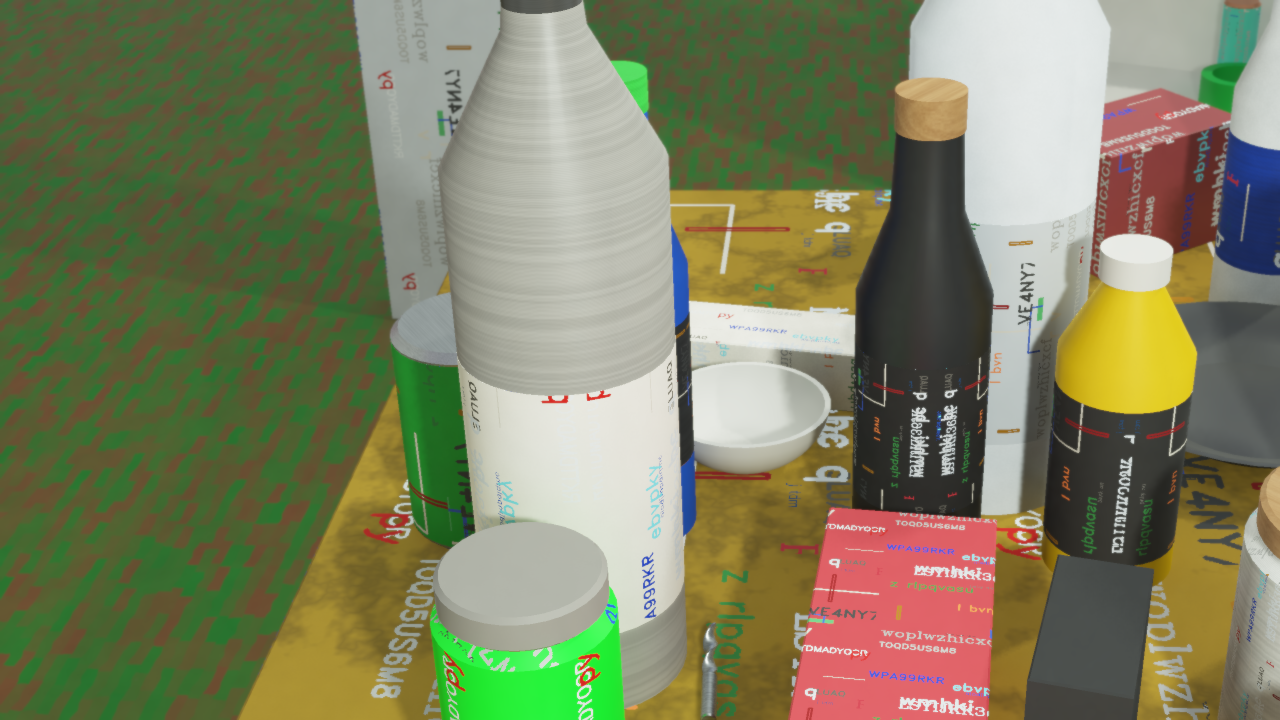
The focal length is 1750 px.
Input: I need to know: is the jar at pixel (x=526, y=627) over 100 centimeters from the camera? Return JSON.
Output: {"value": false}
Input: i need the depth for the bottle at pixel (x=1120, y=415)
In centimetres, please. Return JSON.
Output: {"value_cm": 75.3}
Input: Now determine: the spot at pixel (x=557, y=356) or the bowl at pixel (x=755, y=416), which is farther from the camera? Return JSON.
Output: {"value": "bowl at pixel (x=755, y=416)"}
Input: Relative to the camera, is the spot at pixel (x=1251, y=366) farther off than the spot at pixel (x=369, y=24)? Return JSON.
Output: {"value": false}
Input: What's the spatial distance between the bottle at pixel (x=1120, y=415) and the jar at pixel (x=526, y=627)? In centimetres, please. Return JSON.
Output: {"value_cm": 29.4}
Input: camera-to-spot at pixel (x=829, y=246) minus camera-to-spot at pixel (x=679, y=597)? In centimetres, please. Return JSON.
Output: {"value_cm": 39.6}
